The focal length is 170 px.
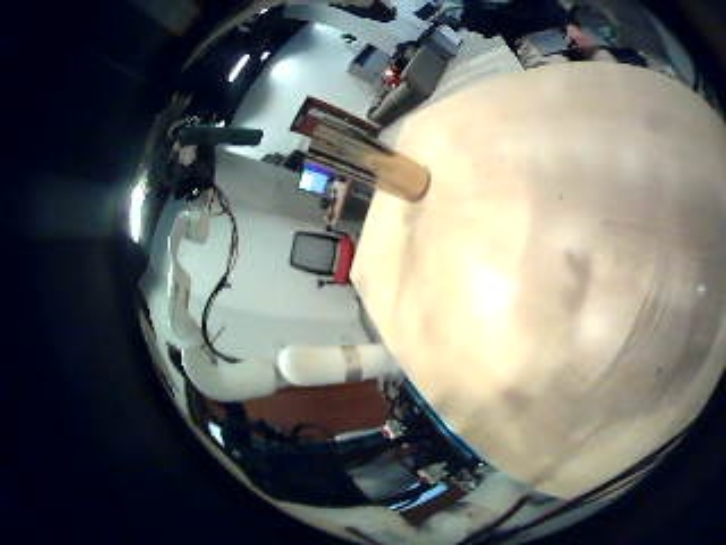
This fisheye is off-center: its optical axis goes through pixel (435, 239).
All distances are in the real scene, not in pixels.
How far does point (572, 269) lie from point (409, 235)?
1.140 ft

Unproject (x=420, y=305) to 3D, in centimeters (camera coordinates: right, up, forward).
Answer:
(-3.1, -13.6, 33.9)

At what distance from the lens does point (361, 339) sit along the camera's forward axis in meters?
1.889

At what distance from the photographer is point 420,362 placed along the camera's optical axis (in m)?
0.301

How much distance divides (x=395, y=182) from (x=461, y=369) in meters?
0.385

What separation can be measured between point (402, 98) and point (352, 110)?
1.593m

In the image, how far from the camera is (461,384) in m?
0.226

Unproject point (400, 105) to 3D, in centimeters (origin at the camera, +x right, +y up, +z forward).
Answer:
(-64.2, 243.6, 254.3)

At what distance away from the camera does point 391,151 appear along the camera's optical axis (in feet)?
1.112

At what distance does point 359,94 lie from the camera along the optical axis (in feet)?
9.630

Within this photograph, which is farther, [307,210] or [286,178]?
[307,210]

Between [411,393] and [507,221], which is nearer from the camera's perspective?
[507,221]

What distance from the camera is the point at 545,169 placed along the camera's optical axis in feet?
0.693

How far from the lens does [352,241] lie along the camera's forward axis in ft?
5.600

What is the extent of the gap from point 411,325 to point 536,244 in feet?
0.968

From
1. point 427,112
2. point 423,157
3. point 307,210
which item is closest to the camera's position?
point 423,157

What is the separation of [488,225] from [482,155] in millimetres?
149

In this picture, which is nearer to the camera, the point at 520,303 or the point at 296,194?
the point at 520,303

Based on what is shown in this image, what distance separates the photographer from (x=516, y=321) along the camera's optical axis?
200 mm

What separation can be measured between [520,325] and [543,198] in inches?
6.88

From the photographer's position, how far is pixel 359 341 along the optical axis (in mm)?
1844

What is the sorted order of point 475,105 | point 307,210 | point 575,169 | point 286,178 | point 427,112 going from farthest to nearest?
point 307,210
point 286,178
point 427,112
point 475,105
point 575,169

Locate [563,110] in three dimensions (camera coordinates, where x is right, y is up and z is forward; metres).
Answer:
(0.213, 0.216, 0.192)
